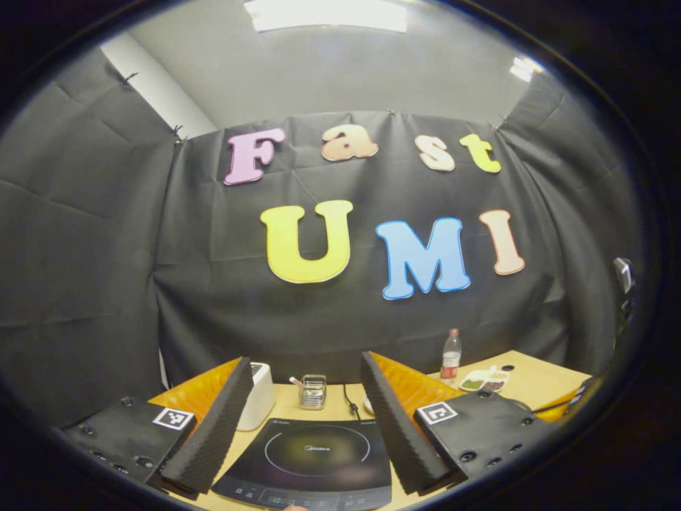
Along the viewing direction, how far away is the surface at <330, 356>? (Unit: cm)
78.3
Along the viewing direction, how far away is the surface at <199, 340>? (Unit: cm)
74.5
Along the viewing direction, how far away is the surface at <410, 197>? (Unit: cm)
92.9
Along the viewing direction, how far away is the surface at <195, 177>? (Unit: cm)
93.0
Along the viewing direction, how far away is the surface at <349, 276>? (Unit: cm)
84.7
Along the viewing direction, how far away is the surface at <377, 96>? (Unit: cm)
190.3
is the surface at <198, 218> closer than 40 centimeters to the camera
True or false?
False.
